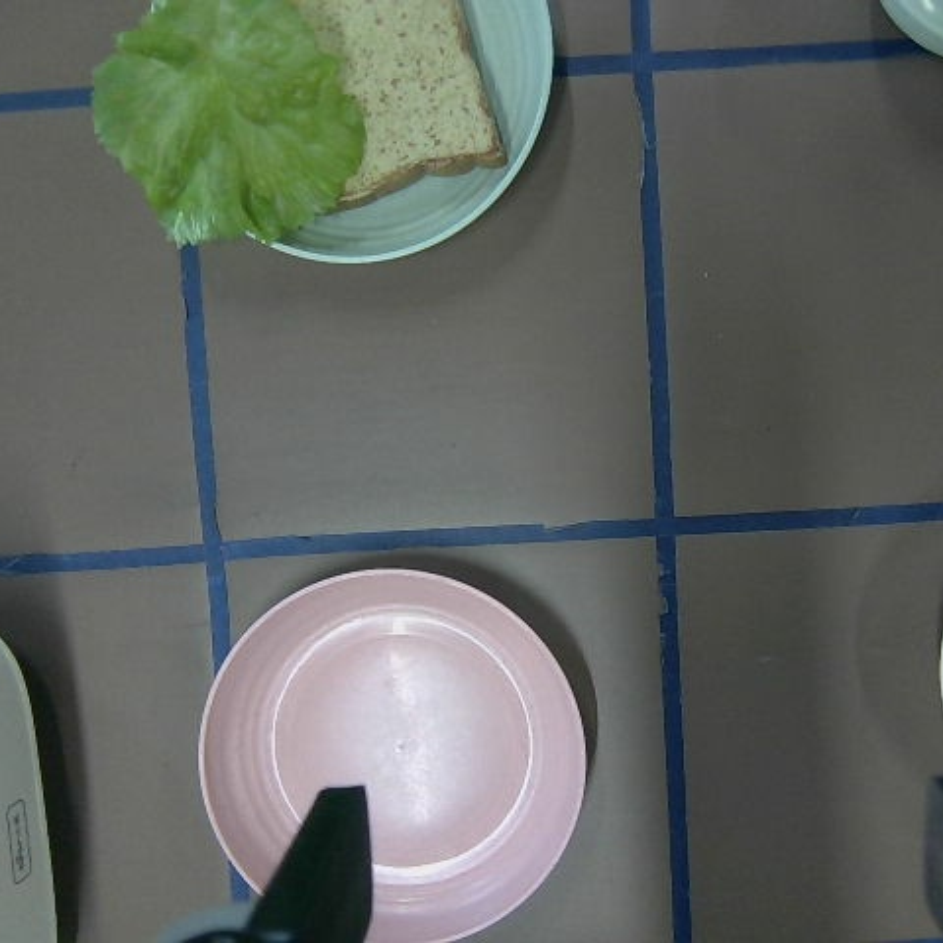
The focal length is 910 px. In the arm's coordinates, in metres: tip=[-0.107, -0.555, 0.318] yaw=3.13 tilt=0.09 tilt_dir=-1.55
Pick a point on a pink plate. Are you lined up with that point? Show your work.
Pink plate: at (391, 747)
Spot straight below the gripper: (602, 567)
Error right in the picture ≈ -0.117 m
Error up in the picture ≈ -0.096 m
Picture right, in the arm's axes = (cos(yaw), sin(yaw)) = (cos(3.13), sin(3.13)) = (-1.000, 0.012)
Picture up, in the arm's axes = (-sin(yaw), cos(yaw)) = (-0.012, -1.000)
Move = error right × picture right + error up × picture up = -0.117 × (-1.000, 0.012) + (-0.096) × (-0.012, -1.000) = (0.118, 0.095) m
Goal = tip + move = (-0.107, -0.555) + (0.118, 0.095) = (0.011, -0.460) m
Distance to move = √(0.118² + 0.095²) = 0.151 m
Lined up (within 0.02 m)? 0.151 ≥ 0.02, so no
